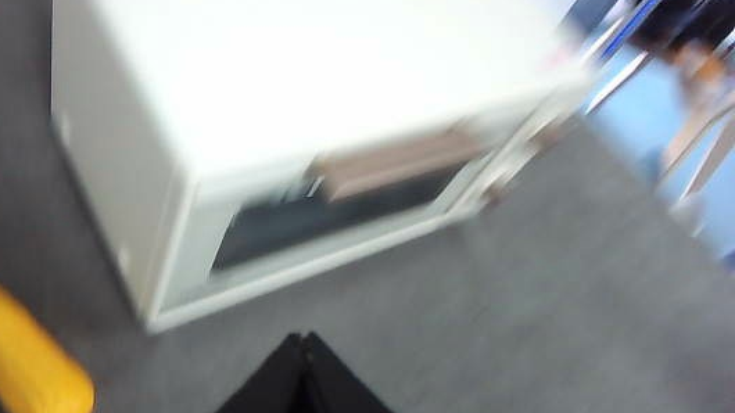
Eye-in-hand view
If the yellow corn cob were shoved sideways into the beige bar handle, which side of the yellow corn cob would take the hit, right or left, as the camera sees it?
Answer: right
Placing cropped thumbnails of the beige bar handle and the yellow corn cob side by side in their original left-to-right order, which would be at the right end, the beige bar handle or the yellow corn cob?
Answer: the beige bar handle
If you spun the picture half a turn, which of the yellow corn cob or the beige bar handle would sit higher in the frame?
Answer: the yellow corn cob
